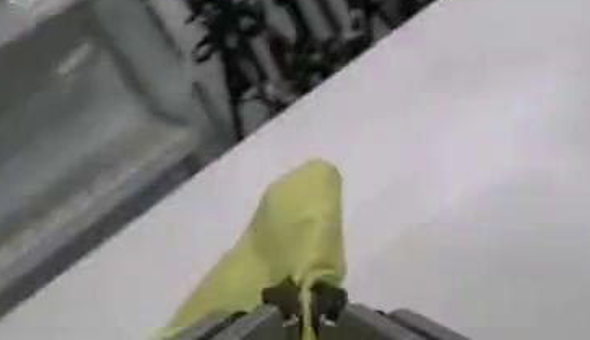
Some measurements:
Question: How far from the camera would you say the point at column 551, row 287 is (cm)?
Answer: 25.7

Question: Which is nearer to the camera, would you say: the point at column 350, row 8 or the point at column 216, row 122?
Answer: point at column 216, row 122

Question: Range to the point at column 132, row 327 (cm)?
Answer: 41.6

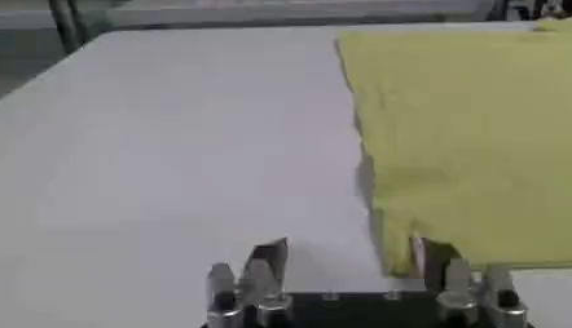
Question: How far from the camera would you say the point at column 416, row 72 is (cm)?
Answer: 43.1

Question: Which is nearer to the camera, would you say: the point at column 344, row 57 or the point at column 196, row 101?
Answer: point at column 196, row 101

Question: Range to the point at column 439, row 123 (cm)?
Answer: 33.5

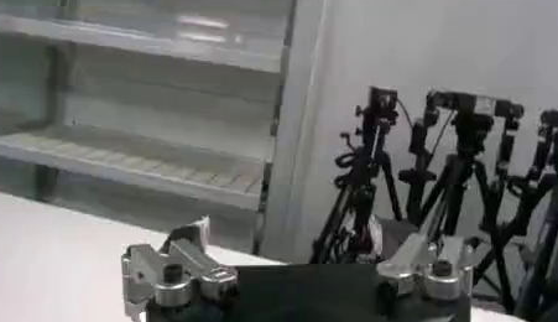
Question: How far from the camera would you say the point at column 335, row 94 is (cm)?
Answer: 153.2

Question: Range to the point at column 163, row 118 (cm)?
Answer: 147.9

